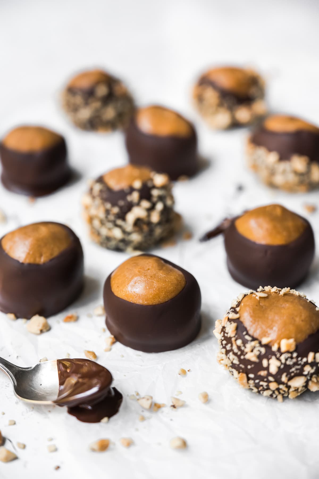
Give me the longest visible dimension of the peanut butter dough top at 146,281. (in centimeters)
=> 2.4 centimeters
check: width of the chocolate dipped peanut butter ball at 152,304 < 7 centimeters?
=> yep
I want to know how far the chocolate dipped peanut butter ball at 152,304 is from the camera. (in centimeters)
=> 24.7 centimeters
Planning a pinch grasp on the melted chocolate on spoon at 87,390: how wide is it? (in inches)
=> 0.9 inches
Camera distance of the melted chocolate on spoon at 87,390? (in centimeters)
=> 23.5 centimeters
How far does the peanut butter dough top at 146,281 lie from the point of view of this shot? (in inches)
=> 9.8 inches
